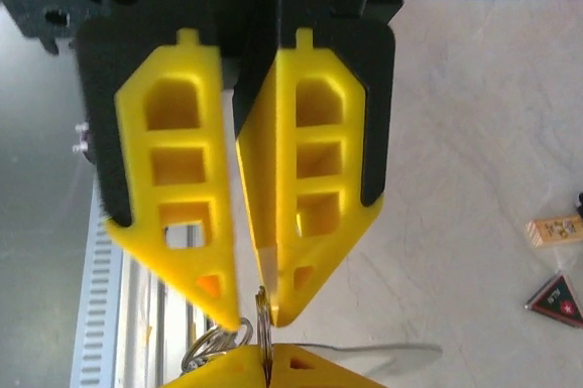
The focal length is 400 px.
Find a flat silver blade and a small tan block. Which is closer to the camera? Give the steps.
Flat silver blade: at (392, 357), depth ≈ 40.4 cm
Small tan block: at (557, 231), depth ≈ 45.6 cm
Comparison: 40.4 < 45.6
Closer: flat silver blade
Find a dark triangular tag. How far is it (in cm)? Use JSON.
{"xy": [557, 301], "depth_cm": 42.9}
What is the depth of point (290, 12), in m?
0.079
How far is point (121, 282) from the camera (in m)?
0.418
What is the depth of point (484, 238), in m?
0.462
